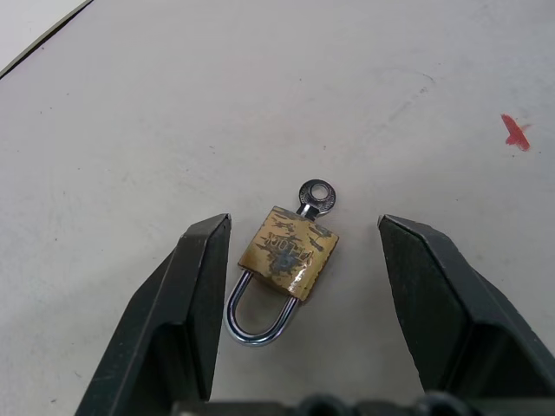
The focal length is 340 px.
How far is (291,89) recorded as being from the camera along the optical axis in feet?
0.48

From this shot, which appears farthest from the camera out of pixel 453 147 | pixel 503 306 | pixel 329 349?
pixel 453 147

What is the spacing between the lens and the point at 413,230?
0.279 feet

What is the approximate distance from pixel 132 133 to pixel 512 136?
15.1 centimetres

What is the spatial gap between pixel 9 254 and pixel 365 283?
0.429 feet

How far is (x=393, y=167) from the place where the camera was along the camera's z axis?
0.407 ft

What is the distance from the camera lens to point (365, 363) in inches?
3.65

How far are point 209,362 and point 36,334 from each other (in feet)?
0.25

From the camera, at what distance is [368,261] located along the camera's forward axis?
0.11 meters

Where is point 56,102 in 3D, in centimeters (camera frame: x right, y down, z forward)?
(-10.6, -5.1, 16.2)

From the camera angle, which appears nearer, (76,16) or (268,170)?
(268,170)

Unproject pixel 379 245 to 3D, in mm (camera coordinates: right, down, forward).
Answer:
(33, 12, 110)

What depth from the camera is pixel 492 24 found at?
14.9 cm

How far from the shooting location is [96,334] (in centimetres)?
11.0

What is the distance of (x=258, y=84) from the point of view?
14.9 centimetres

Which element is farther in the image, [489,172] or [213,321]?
[489,172]

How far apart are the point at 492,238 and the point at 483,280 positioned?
2.03 inches

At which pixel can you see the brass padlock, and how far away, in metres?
(289,252), 0.103 metres
